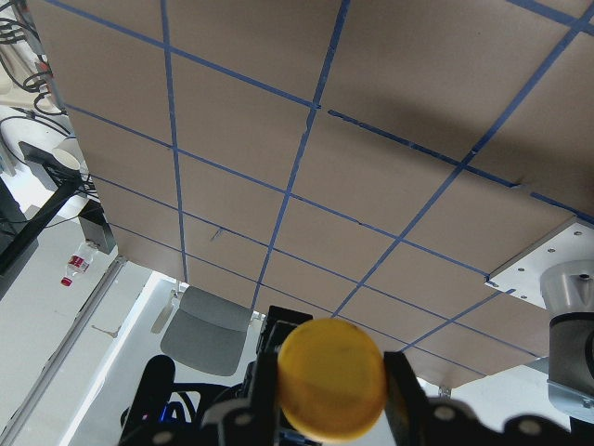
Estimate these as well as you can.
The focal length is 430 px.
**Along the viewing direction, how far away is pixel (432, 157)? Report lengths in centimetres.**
65.7 cm

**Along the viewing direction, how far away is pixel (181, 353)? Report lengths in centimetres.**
208.8 cm

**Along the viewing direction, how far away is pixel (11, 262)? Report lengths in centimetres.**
113.1 cm

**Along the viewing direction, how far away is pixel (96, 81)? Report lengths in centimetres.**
76.9 cm

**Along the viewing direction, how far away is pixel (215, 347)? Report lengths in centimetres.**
210.3 cm

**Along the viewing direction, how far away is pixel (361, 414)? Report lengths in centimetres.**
13.5 cm

